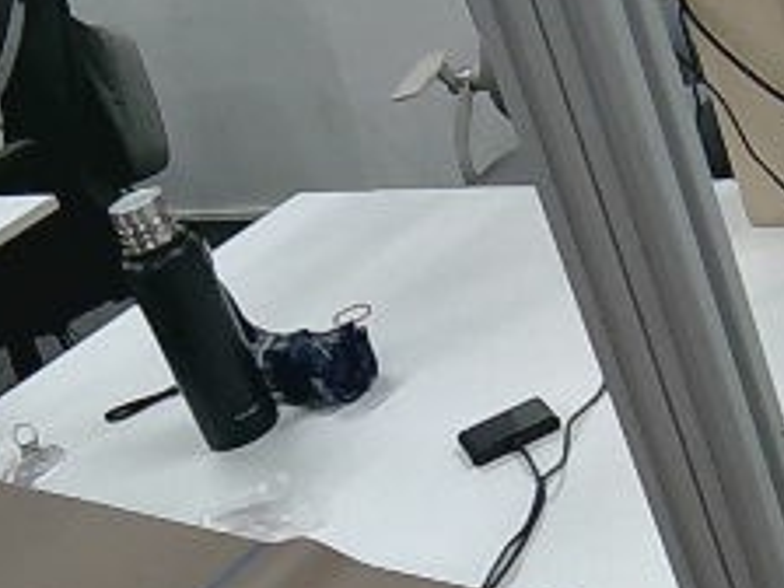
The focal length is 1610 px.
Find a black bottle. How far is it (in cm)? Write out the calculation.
Pixel: (162, 260)
Edges: (133, 195), (250, 438)
Size in the image = sqrt((250 - 133)**2 + (438 - 195)**2) = 270 px
True size ~ 23.1 cm
Depth = focal length * true size / size in the image = 1610 * 23.1 / 270 = 137.7 cm
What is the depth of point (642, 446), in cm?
66.8
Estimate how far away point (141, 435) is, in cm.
151.9
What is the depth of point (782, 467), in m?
0.644
